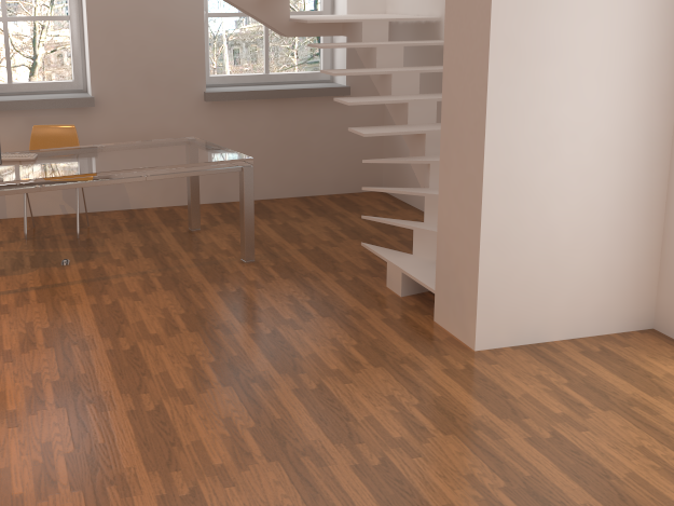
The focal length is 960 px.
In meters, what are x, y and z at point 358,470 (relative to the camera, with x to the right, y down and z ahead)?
(0.09, 0.88, 3.89)

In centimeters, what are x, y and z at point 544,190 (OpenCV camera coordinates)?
(108, -33, 506)

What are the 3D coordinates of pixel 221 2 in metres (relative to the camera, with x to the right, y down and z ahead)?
(-1.24, -2.69, 10.20)

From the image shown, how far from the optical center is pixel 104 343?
17.1ft

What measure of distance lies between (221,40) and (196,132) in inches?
91.5

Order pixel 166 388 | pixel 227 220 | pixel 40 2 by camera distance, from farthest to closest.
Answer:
pixel 40 2
pixel 227 220
pixel 166 388

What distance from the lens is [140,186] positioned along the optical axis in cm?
829

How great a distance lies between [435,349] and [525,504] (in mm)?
1594

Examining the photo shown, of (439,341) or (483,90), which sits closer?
(483,90)

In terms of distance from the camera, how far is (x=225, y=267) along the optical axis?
21.8 feet

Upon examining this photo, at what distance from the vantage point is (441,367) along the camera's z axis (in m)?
4.95

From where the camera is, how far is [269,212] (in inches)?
325

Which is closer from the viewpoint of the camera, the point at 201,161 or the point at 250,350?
the point at 250,350

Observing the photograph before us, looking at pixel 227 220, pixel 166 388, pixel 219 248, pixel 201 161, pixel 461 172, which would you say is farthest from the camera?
pixel 227 220

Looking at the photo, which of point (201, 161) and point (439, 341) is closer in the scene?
point (439, 341)

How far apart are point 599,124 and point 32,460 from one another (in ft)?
10.7

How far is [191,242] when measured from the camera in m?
7.27

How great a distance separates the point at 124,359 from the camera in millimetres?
4986

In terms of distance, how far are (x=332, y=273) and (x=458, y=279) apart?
55.9 inches

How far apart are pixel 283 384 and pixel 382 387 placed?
49 cm

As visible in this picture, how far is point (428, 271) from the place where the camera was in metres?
5.95

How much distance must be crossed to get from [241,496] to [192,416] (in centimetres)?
75

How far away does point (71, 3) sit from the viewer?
801cm
